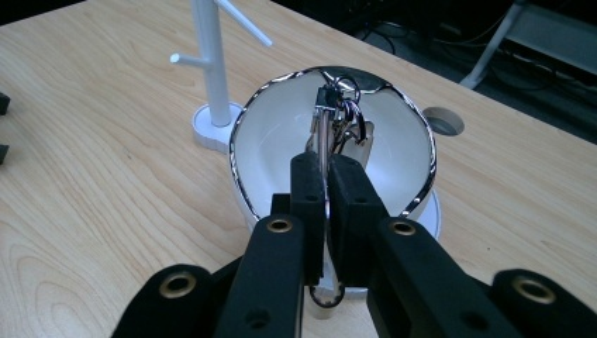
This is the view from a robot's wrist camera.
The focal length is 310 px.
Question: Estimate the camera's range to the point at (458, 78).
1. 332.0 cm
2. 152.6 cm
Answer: 2

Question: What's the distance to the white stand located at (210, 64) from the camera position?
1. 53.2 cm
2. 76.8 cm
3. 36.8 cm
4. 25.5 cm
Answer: 4

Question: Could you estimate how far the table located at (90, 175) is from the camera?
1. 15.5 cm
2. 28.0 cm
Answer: 2

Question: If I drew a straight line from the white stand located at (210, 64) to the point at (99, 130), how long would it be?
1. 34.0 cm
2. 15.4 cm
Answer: 2

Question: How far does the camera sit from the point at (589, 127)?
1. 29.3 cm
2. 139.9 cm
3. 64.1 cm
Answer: 2

